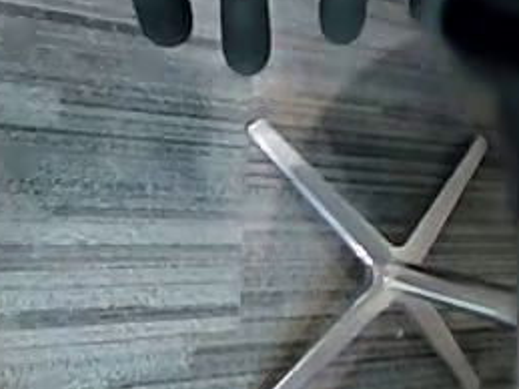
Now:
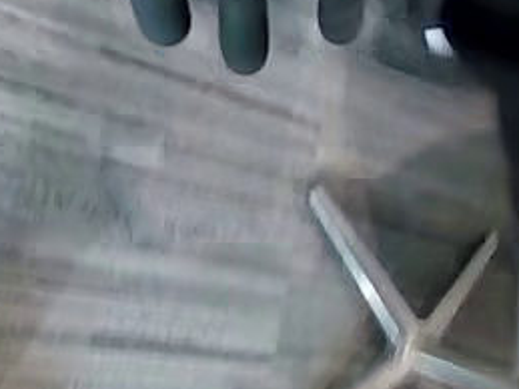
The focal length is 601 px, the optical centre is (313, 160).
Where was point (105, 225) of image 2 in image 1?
[10, 196]
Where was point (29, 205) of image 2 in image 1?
out of view
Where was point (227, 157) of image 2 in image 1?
[142, 100]
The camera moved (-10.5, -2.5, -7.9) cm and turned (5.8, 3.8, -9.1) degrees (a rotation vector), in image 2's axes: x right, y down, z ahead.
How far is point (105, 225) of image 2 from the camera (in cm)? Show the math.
In image 1: (10, 196)
Lens distortion: small
With the camera's turn undone = (10, 196) rotated by (-5.8, -3.8, 9.1) degrees = (-51, 206)
Parallax in x = -51 − 105 = -156 px
Pixels from centre = -51 − 313 = -364 px
Depth = (focal length × move right − pixels from centre × move ahead) / parallax = (601 × (-10.5) − (-364) × (-7.9)) / (-156) = (-6310.5 − 2875.6) / (-156) = -9186.1 / (-156) = 58.9 cm
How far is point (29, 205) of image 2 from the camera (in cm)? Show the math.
In image 1: out of view, so can't triangulate
Depth by eye ≈ 55.8 cm
